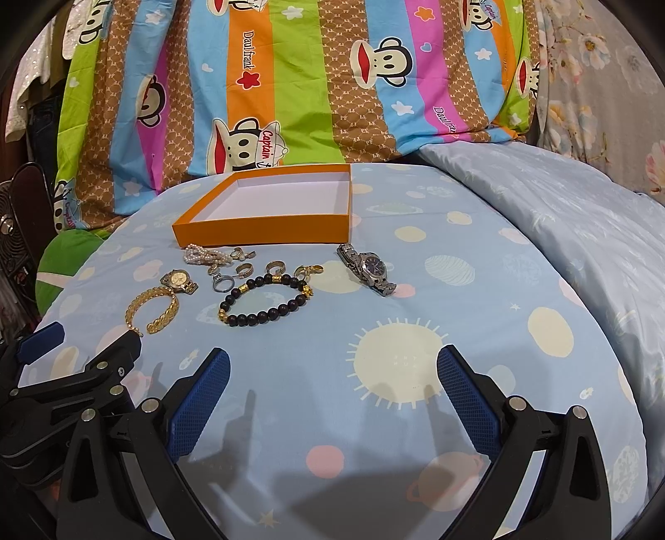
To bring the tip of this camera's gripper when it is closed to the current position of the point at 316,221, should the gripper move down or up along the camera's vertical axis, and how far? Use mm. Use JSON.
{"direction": "up", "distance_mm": 93}

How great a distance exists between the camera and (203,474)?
0.316 ft

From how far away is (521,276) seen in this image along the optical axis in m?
0.209

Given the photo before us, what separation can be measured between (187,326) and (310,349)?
4.12 inches

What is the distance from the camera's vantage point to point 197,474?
96 mm

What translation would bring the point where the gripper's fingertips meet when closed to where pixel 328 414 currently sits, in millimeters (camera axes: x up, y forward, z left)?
(-38, 0, 4)

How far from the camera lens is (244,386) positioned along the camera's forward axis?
5.63 inches

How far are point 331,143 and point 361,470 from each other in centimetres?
65.9

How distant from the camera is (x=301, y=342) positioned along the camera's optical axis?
16.9 cm

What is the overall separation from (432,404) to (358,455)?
0.169 feet

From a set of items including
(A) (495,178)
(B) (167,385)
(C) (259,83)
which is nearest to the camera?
(B) (167,385)

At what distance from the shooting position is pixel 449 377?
96mm

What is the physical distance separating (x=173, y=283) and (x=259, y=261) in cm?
9.0

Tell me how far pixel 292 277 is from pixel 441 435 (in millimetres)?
170

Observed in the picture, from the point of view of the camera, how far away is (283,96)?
55.3 cm

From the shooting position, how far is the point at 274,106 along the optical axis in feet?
1.824

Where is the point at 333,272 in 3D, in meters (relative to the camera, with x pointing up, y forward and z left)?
(0.006, 0.226, 0.001)

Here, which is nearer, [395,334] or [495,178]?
[395,334]

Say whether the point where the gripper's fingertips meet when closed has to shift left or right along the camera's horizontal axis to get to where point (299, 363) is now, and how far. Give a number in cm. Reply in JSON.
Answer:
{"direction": "left", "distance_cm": 2.3}

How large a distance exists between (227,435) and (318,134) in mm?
663

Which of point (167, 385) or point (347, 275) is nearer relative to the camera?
point (167, 385)

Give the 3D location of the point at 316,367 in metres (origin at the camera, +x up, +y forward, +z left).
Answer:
(-0.055, 0.153, 0.011)

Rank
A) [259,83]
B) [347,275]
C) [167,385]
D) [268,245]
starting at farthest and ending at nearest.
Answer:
1. [259,83]
2. [268,245]
3. [347,275]
4. [167,385]

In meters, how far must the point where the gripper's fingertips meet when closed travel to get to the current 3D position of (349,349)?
0.036

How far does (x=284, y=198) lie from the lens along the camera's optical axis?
1.200ft

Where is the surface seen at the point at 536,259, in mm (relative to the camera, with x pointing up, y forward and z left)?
(23, 230, -234)

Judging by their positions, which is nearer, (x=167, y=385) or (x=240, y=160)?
(x=167, y=385)
